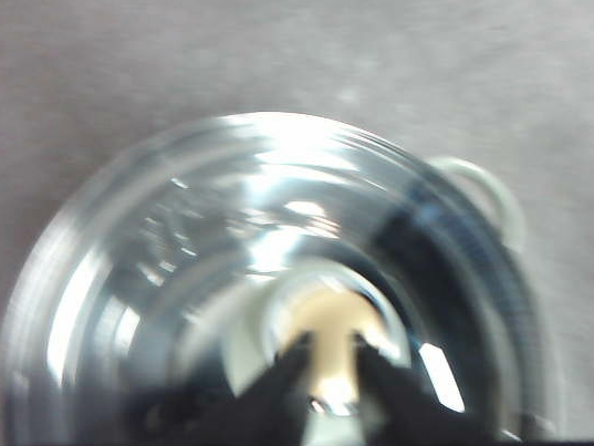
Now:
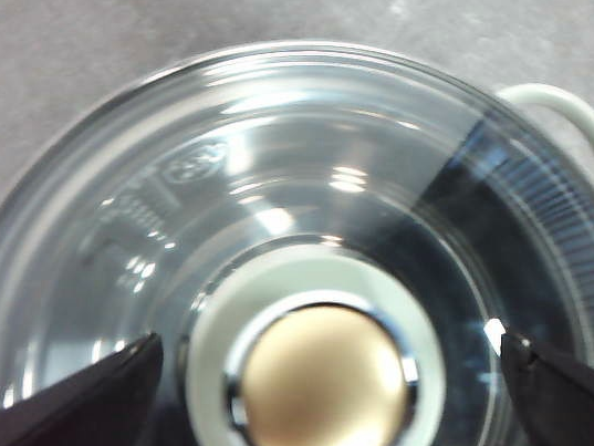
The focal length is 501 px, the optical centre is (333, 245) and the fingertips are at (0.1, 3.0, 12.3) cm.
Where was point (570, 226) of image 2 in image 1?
[482, 262]
